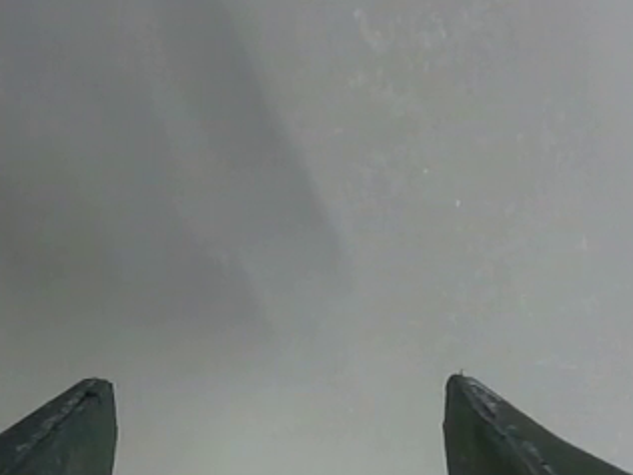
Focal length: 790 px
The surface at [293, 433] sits 20 cm from the camera.
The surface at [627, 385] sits 23 cm from the camera.
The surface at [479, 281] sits 20 cm from the camera.
